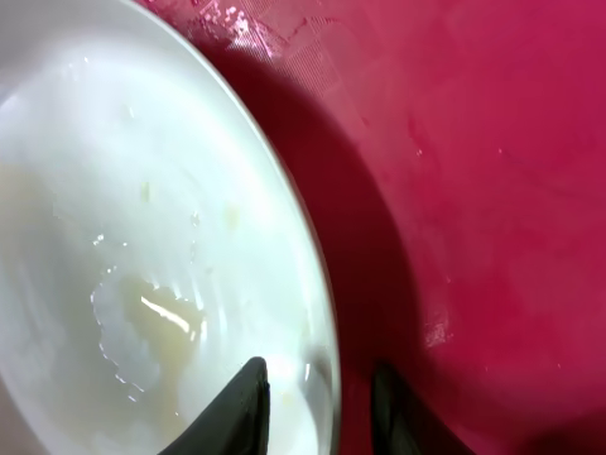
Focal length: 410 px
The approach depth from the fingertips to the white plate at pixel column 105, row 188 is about 2 inches.
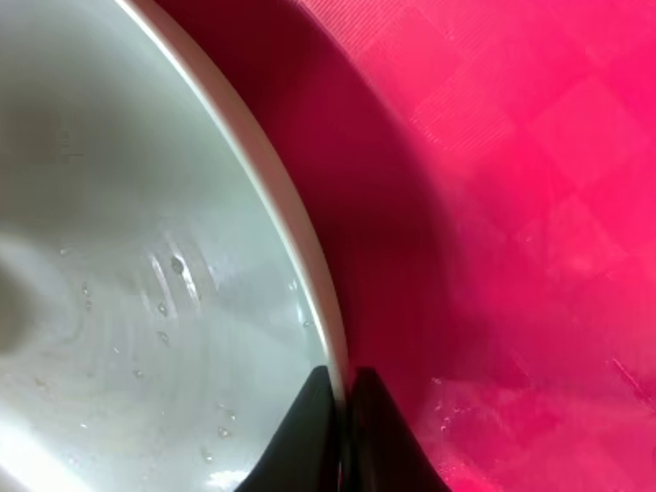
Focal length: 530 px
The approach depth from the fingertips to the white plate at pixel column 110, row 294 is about 1 inch.
